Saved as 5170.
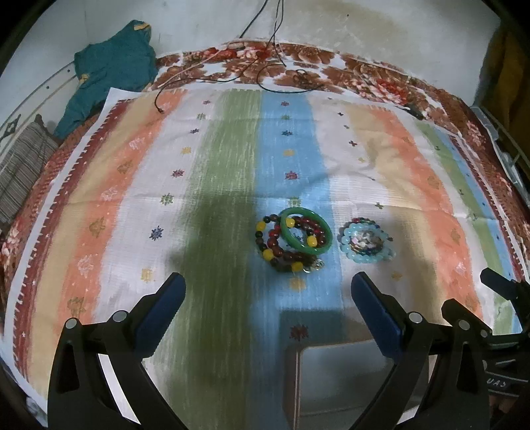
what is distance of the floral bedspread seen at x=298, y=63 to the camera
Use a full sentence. The distance between the camera and the floral bedspread seen at x=298, y=63 comes out to 23.2 inches.
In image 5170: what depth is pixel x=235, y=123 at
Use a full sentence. In camera coordinates, pixel x=235, y=123 has a depth of 15.3 inches.
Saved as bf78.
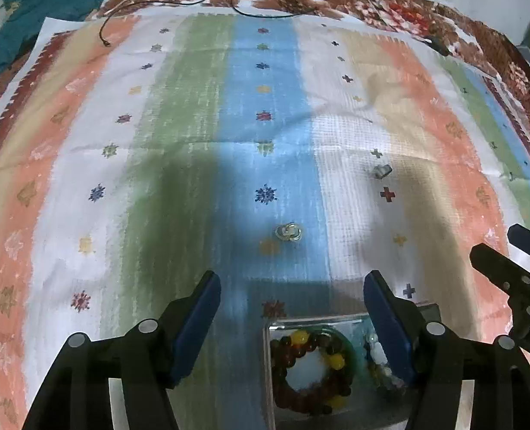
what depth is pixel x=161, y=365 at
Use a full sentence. Relative to the camera, pixel x=161, y=365 sits at a depth of 2.6 inches.
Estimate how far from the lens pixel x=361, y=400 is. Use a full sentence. In this image, the depth of pixel x=361, y=400 is roughly 7.2 inches.
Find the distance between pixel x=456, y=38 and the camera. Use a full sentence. Judging by eye, pixel x=456, y=38 is 21.2 inches from the camera.
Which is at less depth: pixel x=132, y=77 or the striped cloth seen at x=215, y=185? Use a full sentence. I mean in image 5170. Weighing pixel x=132, y=77 against the striped cloth seen at x=215, y=185 for camera distance, the nearer is the striped cloth seen at x=215, y=185.
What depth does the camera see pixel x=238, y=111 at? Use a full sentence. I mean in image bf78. Pixel x=238, y=111 has a depth from the camera of 12.6 inches.
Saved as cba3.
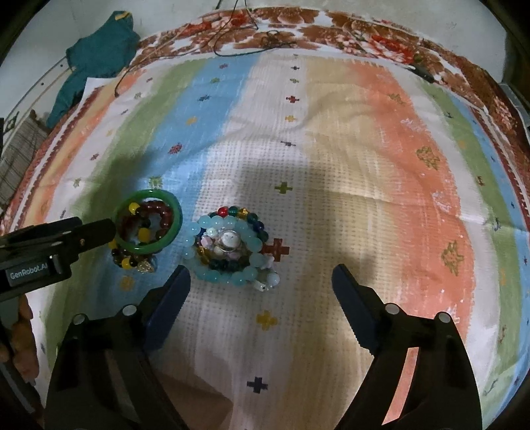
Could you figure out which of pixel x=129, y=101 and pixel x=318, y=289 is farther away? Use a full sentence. Comparing pixel x=318, y=289 and pixel x=129, y=101, the more distant object is pixel x=129, y=101.
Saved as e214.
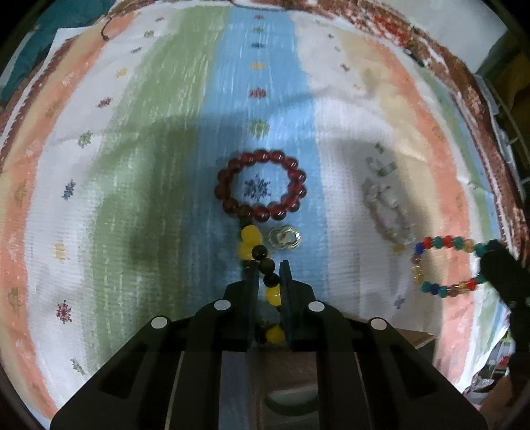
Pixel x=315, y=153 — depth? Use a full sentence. The distance between the lens and pixel x=315, y=153 is 7.2 inches.
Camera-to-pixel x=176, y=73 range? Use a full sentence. In camera coordinates, pixel x=176, y=73 has a depth of 7.0 inches.
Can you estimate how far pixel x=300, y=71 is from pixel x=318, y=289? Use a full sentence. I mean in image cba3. Measured point to point, pixel x=318, y=289 and pixel x=300, y=71 are 14.2 inches apart.
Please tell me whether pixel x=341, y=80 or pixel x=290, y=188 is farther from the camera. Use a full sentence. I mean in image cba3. Between pixel x=341, y=80 and pixel x=290, y=188, the object deeper in the scene is pixel x=341, y=80.
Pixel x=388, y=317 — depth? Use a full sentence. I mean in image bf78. The range from the camera to pixel x=388, y=317 is 3.3 inches.
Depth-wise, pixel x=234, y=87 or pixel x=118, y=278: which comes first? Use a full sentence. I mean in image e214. Measured from the camera, the closer of pixel x=234, y=87 and pixel x=118, y=278 is pixel x=118, y=278.
